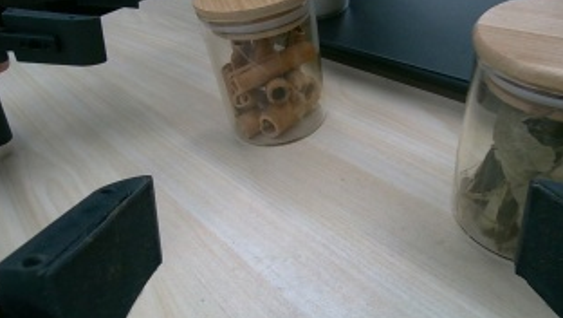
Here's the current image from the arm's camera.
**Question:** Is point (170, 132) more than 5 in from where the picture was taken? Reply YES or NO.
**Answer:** YES

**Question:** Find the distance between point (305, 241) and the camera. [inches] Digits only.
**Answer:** 7.0

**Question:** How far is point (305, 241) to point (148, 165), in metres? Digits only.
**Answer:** 0.116

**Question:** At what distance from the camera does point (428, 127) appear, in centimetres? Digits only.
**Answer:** 22.6

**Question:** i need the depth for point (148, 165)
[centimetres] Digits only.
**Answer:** 24.1

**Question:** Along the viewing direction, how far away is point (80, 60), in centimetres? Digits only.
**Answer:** 21.1

